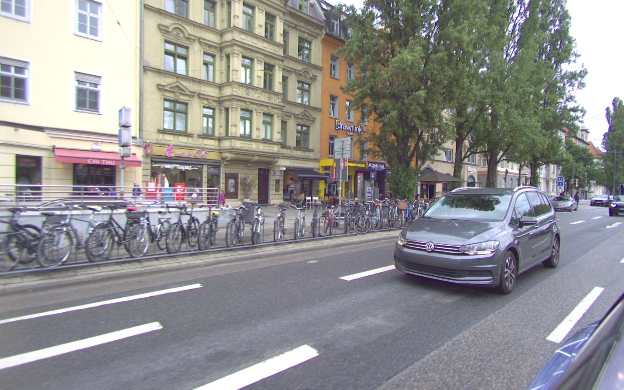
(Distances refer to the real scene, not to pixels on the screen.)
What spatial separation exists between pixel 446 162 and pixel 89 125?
1472 inches

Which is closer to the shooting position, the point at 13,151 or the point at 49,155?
the point at 13,151

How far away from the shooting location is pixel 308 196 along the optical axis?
23.7 meters

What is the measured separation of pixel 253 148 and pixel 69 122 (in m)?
9.82

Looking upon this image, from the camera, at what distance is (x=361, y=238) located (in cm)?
1021

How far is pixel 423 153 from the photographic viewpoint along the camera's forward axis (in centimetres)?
2110

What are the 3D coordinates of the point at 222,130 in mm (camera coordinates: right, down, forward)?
(-5508, -3815, 20930)

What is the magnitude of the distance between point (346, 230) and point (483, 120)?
22.8m

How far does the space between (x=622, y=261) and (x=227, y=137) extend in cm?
1871

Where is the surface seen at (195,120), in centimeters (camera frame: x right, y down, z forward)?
(-698, -423, 2006)

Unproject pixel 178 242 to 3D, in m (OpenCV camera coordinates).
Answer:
(-3.24, 1.22, 8.06)

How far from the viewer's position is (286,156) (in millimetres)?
24473

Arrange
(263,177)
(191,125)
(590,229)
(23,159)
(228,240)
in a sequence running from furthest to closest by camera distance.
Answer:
(263,177) → (191,125) → (23,159) → (590,229) → (228,240)

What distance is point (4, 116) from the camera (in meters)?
14.5

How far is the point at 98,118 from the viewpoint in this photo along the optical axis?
1677 centimetres

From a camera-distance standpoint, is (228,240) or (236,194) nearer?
(228,240)

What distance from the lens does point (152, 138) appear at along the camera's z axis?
1848 cm

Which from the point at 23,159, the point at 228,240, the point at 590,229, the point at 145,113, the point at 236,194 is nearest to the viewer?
the point at 228,240

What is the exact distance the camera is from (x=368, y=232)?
1144 cm

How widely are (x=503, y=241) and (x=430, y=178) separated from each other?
20.1 m

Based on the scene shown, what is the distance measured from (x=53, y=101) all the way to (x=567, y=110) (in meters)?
44.7

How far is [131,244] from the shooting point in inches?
256
